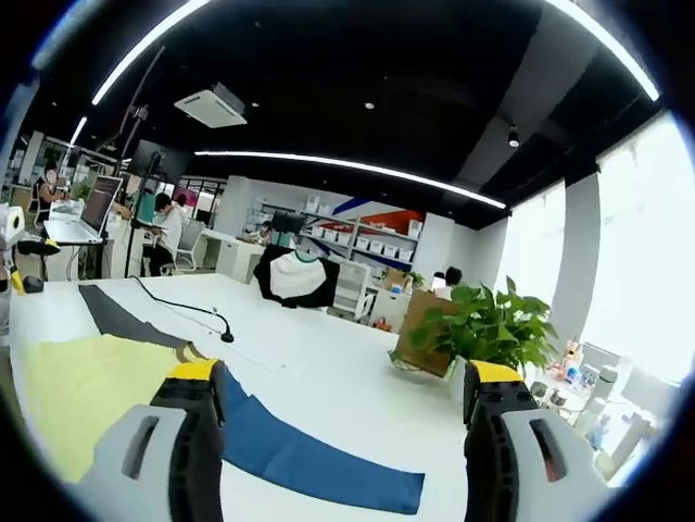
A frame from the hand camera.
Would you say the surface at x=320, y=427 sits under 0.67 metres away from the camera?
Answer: yes
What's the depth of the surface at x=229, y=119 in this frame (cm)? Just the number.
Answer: 260.8
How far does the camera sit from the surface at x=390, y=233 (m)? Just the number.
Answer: 5.105
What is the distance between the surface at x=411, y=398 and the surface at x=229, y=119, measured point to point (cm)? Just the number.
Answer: 374.5
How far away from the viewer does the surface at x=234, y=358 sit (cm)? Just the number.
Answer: 45.7
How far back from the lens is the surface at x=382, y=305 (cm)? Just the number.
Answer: 279.5
